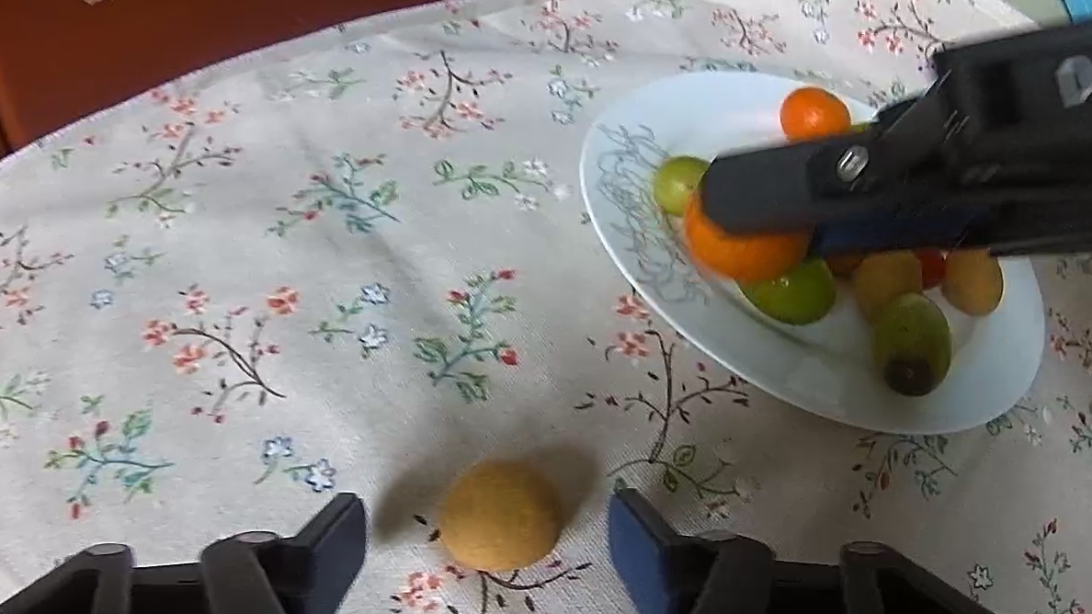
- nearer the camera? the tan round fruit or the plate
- Should be the tan round fruit.
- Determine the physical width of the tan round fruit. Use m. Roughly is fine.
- Something like 0.03 m.
